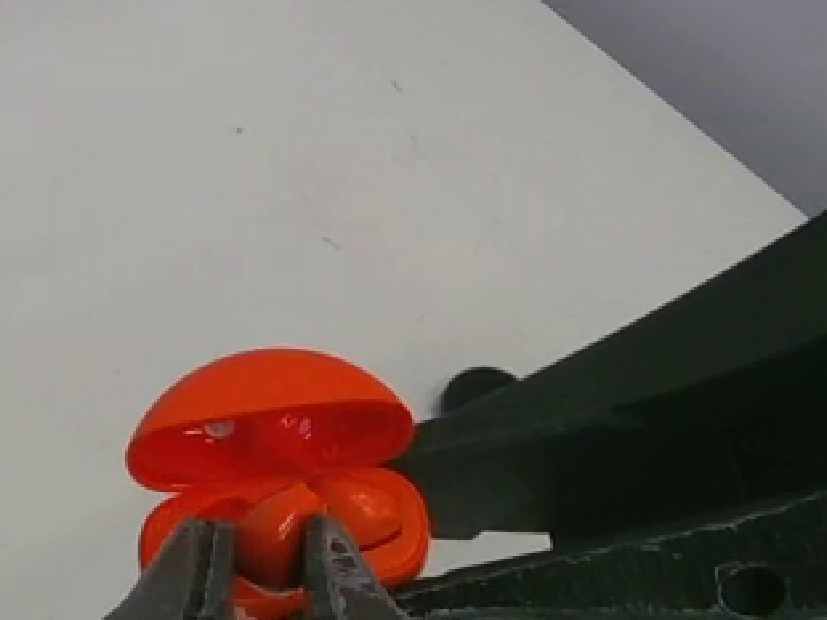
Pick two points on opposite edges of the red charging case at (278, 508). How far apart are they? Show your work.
True span ≈ 4.3 cm
Edges: (256, 353), (294, 610)
Span in pixels = √((294 - 256)² + (610 - 353)²) = 260 px
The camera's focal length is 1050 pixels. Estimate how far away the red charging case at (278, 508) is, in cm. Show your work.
Depth = focal length × true span / span in pixels = 1050 × 4.3 / 260 = 17.4 cm
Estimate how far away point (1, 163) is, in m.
0.575
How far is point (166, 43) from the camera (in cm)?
65.3
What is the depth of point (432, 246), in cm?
59.1
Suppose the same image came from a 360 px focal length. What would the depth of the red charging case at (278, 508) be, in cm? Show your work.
Depth = focal length × true span / span in pixels = 360 × 4.3 / 260 = 6.0 cm
